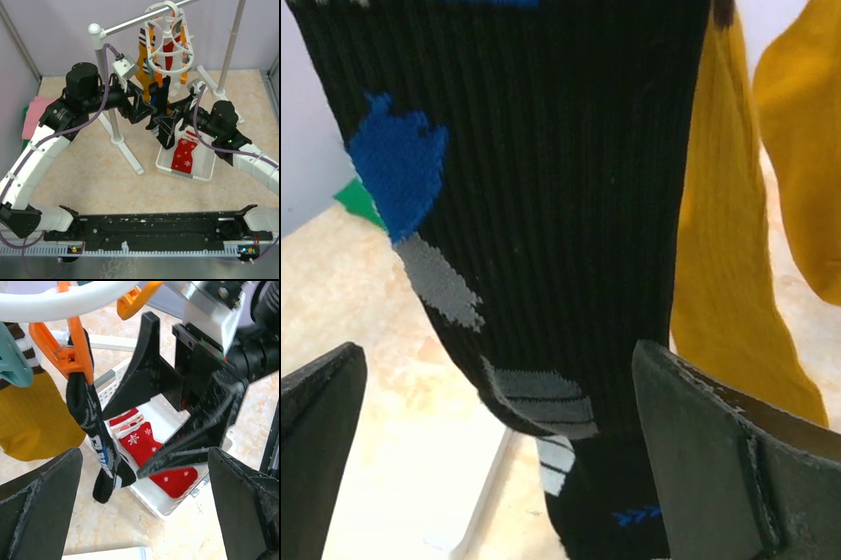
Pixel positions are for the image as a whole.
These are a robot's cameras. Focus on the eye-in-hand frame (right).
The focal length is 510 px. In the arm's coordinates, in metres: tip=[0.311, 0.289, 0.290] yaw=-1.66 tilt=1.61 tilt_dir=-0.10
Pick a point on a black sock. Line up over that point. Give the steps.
Black sock: at (544, 210)
Where the gripper would land: (512, 383)
Offset right in the picture ≈ 0.022 m
Offset up in the picture ≈ 0.008 m
Picture right, in the arm's axes = (cos(yaw), sin(yaw)) = (cos(-1.66), sin(-1.66)) = (-0.089, -0.996)
Picture up, in the arm's axes = (-sin(yaw), cos(yaw)) = (0.996, -0.089)
Move = offset right × picture right + offset up × picture up = 0.022 × (-0.089, -0.996) + 0.008 × (0.996, -0.089) = (0.006, -0.023) m
Goal = tip + move = (0.311, 0.289) + (0.006, -0.023) = (0.317, 0.266) m
Length of the move = √(0.006² + (-0.023)²) = 0.024 m
Lined up to begin with (within 0.02 m)? 0.024 ≥ 0.02, so no
